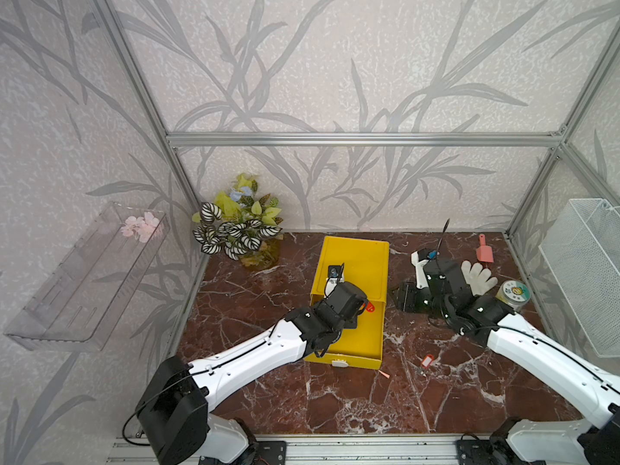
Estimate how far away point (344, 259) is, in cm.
85.6
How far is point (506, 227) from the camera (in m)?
1.260
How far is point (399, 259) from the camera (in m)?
1.150
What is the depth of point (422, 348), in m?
0.932
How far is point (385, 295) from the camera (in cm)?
79.1
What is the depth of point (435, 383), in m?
0.869
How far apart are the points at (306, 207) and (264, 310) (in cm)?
41.5
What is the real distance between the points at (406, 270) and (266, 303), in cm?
48.9
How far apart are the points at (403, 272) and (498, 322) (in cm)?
58.7
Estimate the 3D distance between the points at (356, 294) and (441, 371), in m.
0.442
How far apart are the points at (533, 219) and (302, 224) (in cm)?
85.7
